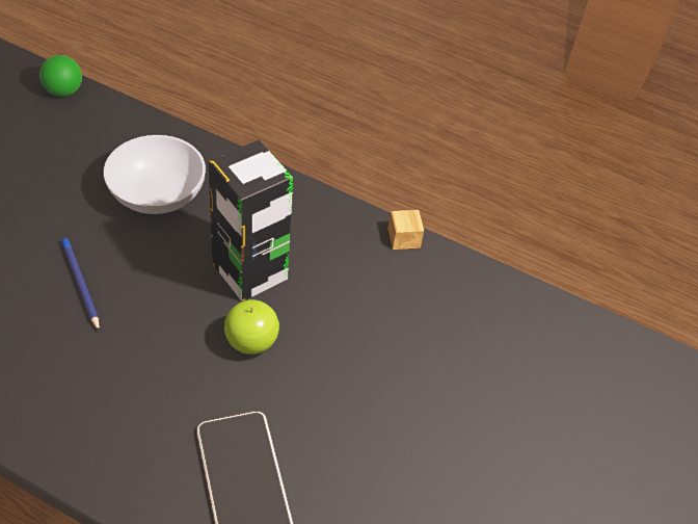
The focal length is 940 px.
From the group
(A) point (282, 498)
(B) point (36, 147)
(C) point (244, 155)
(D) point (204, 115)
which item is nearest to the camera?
(A) point (282, 498)

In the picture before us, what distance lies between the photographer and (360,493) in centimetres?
98.0

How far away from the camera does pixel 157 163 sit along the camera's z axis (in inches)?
48.99

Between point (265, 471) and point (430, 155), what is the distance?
179.3cm

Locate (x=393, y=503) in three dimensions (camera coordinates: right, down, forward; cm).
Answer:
(4.6, 25.1, 97.6)

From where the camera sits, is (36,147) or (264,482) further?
(36,147)

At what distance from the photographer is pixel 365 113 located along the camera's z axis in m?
2.753

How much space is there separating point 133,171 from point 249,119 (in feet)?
4.901

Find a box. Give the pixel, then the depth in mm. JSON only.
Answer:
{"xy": [250, 218], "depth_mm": 1021}

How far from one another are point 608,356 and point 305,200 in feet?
1.412

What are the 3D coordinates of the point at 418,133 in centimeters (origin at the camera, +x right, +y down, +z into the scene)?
(20.0, -37.1, 271.8)

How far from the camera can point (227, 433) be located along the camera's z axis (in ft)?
3.289

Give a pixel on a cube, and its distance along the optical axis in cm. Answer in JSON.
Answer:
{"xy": [405, 229], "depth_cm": 117.3}

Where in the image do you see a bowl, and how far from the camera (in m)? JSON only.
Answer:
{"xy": [155, 174], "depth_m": 1.240}

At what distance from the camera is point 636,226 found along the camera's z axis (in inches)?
100.58

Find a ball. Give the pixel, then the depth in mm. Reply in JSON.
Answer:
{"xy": [60, 75], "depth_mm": 1285}

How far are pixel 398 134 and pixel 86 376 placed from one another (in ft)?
5.878

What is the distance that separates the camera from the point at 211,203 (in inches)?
42.09

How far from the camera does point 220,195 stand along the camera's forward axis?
1.034m

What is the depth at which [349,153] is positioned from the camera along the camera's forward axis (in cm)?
264.2
